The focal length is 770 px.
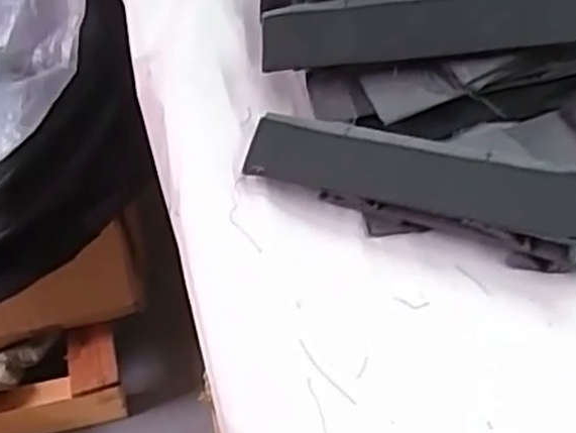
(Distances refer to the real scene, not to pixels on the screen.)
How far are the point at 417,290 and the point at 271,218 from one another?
0.090 metres

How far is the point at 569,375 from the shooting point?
386mm

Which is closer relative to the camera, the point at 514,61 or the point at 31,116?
the point at 514,61

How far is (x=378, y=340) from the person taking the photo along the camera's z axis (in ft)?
1.310

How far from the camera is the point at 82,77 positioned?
913 millimetres

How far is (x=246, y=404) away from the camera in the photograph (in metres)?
0.373

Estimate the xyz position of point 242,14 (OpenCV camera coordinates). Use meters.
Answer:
(-0.034, -0.152, 0.571)

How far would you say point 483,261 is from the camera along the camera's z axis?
1.399 feet

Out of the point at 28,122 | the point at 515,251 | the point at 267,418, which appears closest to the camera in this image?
the point at 267,418

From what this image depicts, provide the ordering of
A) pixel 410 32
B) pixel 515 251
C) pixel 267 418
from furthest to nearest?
pixel 410 32, pixel 515 251, pixel 267 418

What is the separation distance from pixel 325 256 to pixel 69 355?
0.763 meters

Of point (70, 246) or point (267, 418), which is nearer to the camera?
point (267, 418)

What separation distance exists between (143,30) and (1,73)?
1.383 feet

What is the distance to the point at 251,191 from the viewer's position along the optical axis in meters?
0.457

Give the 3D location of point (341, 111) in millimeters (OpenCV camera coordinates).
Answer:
(33, -66, 482)

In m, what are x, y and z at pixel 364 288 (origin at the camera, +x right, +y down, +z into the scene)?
(0.040, 0.038, 0.419)

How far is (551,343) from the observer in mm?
399

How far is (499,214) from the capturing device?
41.7cm

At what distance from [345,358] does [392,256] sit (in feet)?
0.230

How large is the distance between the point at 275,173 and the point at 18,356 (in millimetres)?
792

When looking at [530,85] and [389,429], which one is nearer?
[389,429]

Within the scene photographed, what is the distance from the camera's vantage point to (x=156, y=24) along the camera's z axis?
56.5 centimetres

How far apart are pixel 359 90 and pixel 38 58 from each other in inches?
22.72
